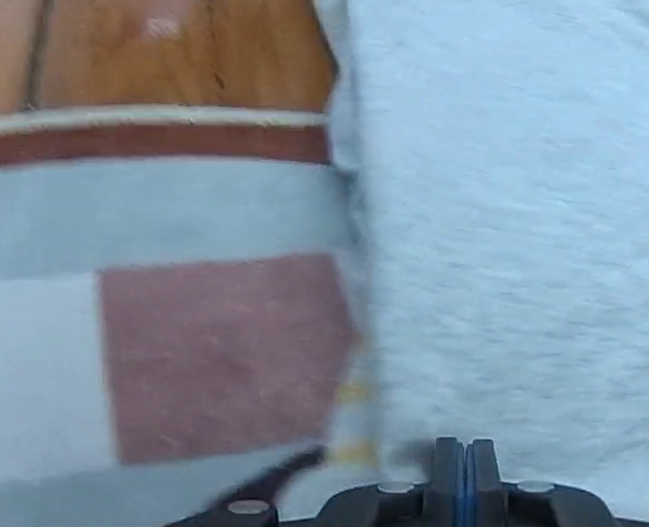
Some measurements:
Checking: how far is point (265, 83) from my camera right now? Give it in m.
~0.249 m
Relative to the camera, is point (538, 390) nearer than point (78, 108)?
yes
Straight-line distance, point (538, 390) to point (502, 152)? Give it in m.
~0.089 m
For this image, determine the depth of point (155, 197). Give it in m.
~0.208 m
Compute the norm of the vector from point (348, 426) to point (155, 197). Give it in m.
~0.092 m
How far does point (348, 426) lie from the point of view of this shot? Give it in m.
~0.178 m
